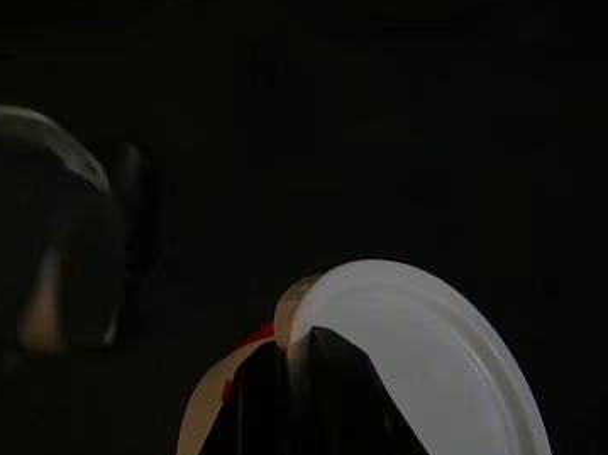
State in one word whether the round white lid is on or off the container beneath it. On
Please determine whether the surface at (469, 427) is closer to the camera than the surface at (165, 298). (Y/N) Y.
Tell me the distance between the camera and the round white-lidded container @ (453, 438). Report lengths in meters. Roughly 0.13 metres.
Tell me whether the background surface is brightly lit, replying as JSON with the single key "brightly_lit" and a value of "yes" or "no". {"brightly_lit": "no"}
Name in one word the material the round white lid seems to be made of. Plastic
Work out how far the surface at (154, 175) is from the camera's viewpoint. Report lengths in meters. Roughly 0.61 metres.
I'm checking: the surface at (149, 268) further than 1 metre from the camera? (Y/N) N.
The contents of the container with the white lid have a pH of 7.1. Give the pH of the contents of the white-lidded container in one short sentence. The contents have a pH of 7.1.
